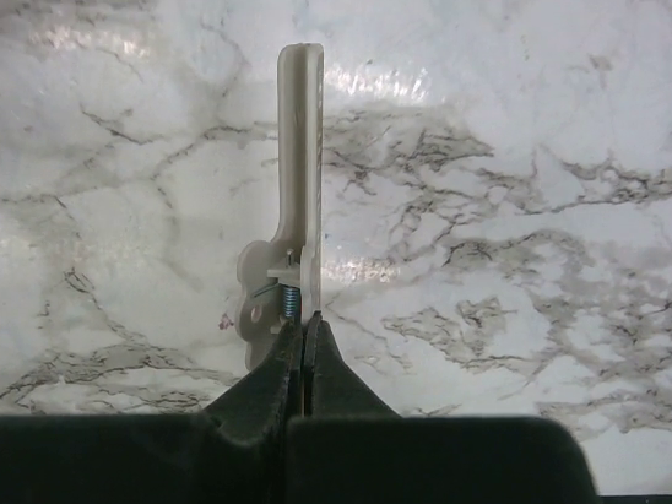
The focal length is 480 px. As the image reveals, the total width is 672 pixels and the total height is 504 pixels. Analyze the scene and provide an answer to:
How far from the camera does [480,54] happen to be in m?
0.23

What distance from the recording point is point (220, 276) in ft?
0.74

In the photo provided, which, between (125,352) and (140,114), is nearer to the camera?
(140,114)

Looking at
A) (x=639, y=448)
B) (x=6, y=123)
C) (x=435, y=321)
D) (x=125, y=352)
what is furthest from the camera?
(x=639, y=448)

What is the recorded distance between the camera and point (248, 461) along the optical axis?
1.70 inches

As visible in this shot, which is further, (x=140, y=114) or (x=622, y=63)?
(x=622, y=63)

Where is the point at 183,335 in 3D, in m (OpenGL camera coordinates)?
(-0.074, -0.040, -0.230)

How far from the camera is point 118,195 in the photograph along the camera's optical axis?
8.19 inches

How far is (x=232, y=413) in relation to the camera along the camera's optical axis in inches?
3.15

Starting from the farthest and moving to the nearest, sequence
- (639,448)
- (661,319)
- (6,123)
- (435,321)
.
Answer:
(639,448), (661,319), (435,321), (6,123)

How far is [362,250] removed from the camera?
0.781 ft

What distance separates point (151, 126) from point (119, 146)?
0.052 ft

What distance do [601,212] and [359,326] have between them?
144 mm

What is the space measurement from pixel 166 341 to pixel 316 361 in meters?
0.14

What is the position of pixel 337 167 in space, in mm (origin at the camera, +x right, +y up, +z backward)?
(1, 39, -225)

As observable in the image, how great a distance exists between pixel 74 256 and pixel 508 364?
0.23 meters

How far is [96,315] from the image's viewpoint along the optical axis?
219 millimetres

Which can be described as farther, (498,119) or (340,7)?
(498,119)

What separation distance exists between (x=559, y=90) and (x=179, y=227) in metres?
0.19

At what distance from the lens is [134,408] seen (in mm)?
235

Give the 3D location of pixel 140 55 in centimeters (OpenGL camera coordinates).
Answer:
(-8.0, 8.0, -19.6)

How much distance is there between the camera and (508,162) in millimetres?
242

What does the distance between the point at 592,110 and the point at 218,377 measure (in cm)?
23.1
